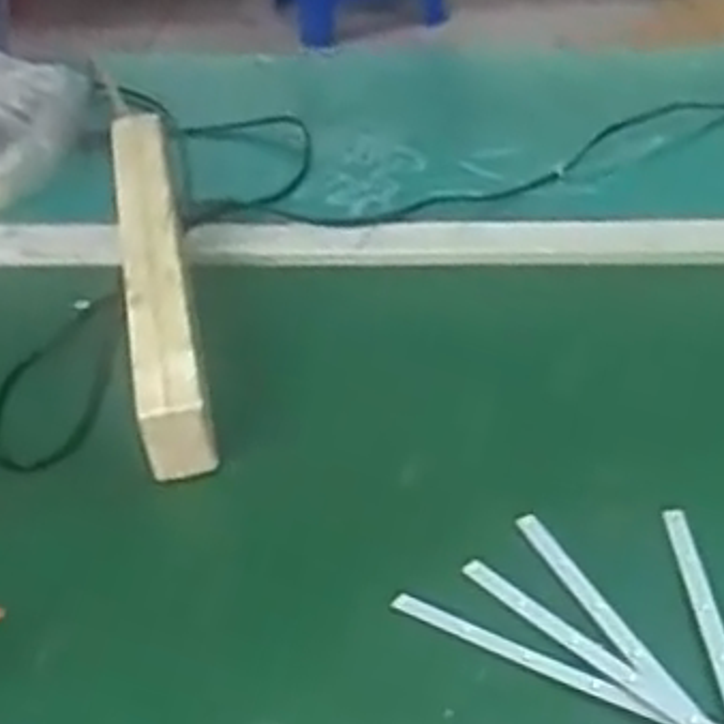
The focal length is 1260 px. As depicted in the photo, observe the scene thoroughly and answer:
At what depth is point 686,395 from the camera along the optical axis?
2.249 ft

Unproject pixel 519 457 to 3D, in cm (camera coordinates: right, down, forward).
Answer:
(8.3, 5.0, 66.0)

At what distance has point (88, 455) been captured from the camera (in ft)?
2.341

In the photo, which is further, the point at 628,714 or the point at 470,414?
the point at 470,414

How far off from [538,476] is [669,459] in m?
0.069

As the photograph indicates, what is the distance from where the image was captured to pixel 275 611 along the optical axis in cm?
59.5

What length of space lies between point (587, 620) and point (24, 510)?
0.992 feet

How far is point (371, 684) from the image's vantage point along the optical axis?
1.815 feet

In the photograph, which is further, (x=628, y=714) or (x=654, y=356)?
(x=654, y=356)

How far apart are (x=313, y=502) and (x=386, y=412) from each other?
0.076 meters

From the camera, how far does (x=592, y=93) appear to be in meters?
0.997

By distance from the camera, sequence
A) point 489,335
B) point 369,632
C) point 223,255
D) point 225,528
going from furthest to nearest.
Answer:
1. point 223,255
2. point 489,335
3. point 225,528
4. point 369,632

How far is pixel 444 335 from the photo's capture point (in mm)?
734

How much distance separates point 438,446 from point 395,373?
0.216ft

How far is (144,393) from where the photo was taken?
65.9cm

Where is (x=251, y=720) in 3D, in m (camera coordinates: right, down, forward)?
(-0.048, 0.157, 0.548)

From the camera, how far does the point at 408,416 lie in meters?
0.692

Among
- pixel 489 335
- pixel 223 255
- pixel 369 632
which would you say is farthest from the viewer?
pixel 223 255

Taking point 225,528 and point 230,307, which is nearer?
point 225,528

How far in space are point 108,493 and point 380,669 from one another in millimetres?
200

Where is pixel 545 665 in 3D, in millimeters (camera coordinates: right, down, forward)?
(80, 132, 544)

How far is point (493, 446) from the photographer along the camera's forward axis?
26.34 inches

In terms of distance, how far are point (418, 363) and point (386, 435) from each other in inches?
2.33
